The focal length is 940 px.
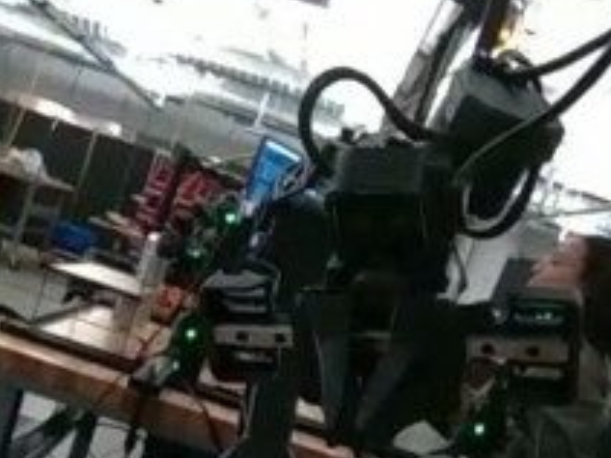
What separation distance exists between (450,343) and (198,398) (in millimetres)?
1529

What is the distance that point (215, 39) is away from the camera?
5566mm

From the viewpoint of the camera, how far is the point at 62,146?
5.67 metres

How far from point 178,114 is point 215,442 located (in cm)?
404.6

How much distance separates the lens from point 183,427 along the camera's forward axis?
1813 mm

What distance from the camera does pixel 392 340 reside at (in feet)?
1.38

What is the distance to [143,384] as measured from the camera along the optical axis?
1.84 meters

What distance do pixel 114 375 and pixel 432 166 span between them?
1.53 metres

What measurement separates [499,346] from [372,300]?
0.06m

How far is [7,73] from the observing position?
5707mm

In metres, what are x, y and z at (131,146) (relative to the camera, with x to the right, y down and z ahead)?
(-1.029, -0.471, 5.616)

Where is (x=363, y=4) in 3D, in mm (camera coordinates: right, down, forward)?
(320, -1244, 5505)

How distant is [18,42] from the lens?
568.4cm

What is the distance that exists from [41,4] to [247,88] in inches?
50.54

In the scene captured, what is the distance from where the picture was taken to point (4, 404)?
1.83 metres

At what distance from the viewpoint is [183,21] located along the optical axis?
5.58 m

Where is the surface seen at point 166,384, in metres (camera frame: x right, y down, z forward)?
(-0.289, 0.323, 1.918)

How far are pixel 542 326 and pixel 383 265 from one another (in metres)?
0.08
